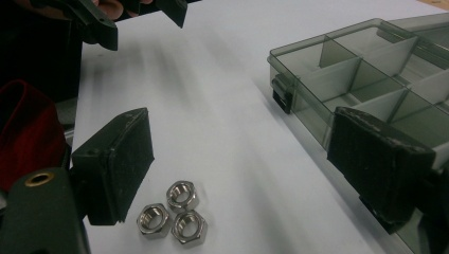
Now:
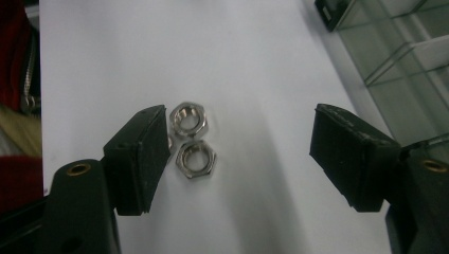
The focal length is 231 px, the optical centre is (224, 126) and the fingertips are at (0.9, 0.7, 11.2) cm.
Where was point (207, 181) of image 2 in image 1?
[200, 248]
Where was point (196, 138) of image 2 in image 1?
[188, 208]
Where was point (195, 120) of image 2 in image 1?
[187, 194]
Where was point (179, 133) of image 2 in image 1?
[173, 206]
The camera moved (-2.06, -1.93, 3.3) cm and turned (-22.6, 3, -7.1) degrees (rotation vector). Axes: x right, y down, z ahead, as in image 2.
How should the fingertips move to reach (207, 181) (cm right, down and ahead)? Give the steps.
Same point in image 1: (200, 248)
Lens distortion: small
Corrected for the turn = (200, 248) rotated by (22.6, -3, 7.1) degrees = (183, 144)
Shift in y = 144 − 181 = -37 px
Pixels from centre = 144 − 126 = 18 px
Depth = (focal length × move down − pixels from centre × move ahead) / shift = (231 × (-1.93) − 18 × 3.3) / (-37) = (-445.83 − 59.4) / (-37) = -505.23 / (-37) = 13.7 cm
Right of the camera = (x − centre x) × depth / focal length = (207 − 224) × 13.7 / 231 = -1.0 cm
Down from the camera = (y − centre y) × depth / focal length = (181 − 126) × 13.7 / 231 = 3.3 cm
Offset = (right, down, depth) − fingertips = (-1.0, 3.3, 13.7) − (0.9, 0.7, 11.2) = (-1.9, 2.6, 2.5) cm
Between the fingers? no
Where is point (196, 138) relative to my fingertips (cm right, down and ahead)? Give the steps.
Same point in image 1: (188, 208)
Lens distortion: small
Corrected for the turn = (188, 208) rotated by (22.6, -3, 7.1) degrees = (174, 109)
Shift in y = 109 − 138 = -29 px
Pixels from centre = 109 − 126 = -17 px
Depth = (focal length × move down − pixels from centre × move ahead) / shift = (231 × (-1.93) − (-17) × 3.3) / (-29) = (-445.83 − (-56.1)) / (-29) = -389.73 / (-29) = 13.4 cm
Right of the camera = (x − centre x) × depth / focal length = (196 − 224) × 13.4 / 231 = -1.6 cm
Down from the camera = (y − centre y) × depth / focal length = (138 − 126) × 13.4 / 231 = 0.7 cm
Offset = (right, down, depth) − fingertips = (-1.6, 0.7, 13.4) − (0.9, 0.7, 11.2) = (-2.5, 0.0, 2.2) cm
Between the fingers? no
